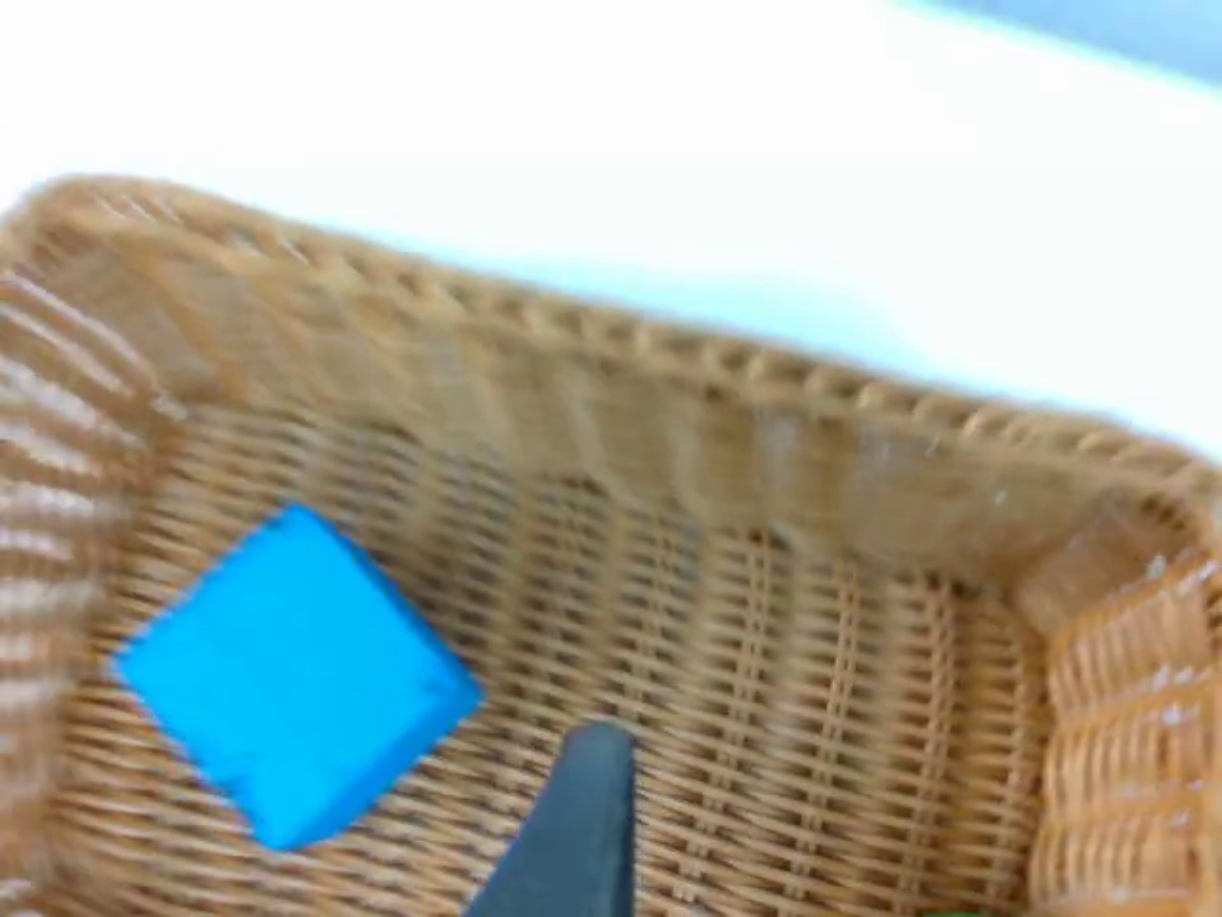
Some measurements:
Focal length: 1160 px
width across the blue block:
2.0 inches
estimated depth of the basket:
11.6 inches
